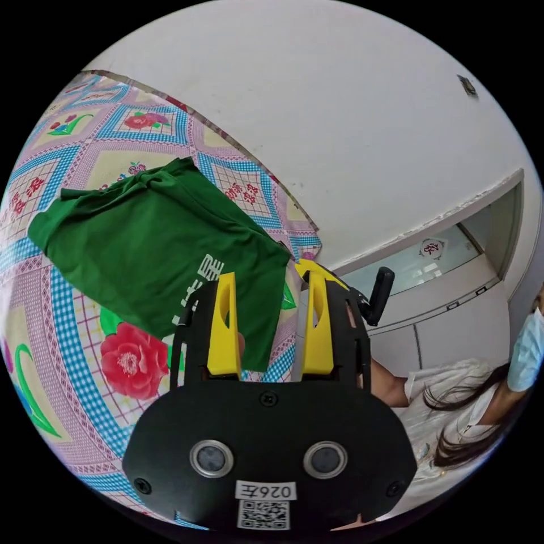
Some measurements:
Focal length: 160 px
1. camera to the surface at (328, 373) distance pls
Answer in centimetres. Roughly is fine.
That's 6cm.
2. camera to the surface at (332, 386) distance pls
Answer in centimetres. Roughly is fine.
That's 5cm.
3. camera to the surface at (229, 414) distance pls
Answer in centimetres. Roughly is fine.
That's 4cm.
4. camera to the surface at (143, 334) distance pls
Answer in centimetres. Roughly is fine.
That's 19cm.
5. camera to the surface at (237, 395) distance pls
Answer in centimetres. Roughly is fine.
That's 5cm.
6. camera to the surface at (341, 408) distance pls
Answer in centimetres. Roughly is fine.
That's 4cm.
